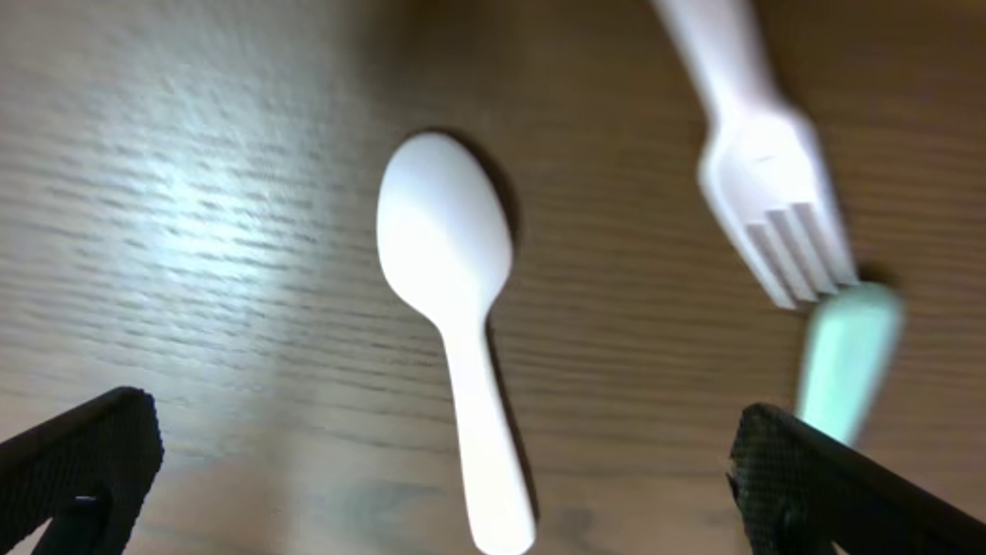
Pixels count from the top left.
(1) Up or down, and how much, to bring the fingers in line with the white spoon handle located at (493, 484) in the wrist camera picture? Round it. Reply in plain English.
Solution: Roughly 10 centimetres down.
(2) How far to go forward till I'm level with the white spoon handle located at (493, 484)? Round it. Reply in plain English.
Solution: Around 8 centimetres to go.
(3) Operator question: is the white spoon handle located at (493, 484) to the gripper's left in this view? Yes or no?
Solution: No
